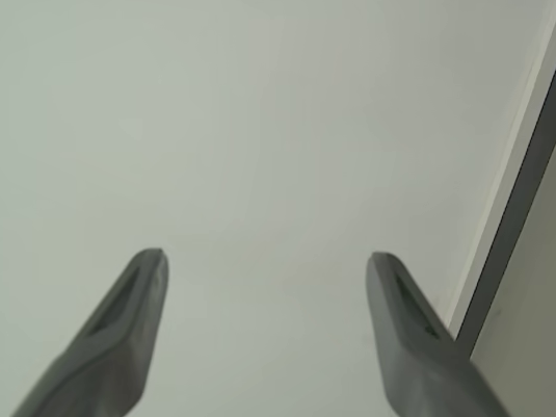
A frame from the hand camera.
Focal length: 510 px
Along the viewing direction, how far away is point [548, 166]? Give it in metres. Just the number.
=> 0.725
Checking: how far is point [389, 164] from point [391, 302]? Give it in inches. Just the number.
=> 24.7
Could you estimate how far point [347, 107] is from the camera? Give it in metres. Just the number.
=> 0.652
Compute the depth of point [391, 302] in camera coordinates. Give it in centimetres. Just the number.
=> 9.1
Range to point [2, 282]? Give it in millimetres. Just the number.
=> 720
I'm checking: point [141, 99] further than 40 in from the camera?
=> No.
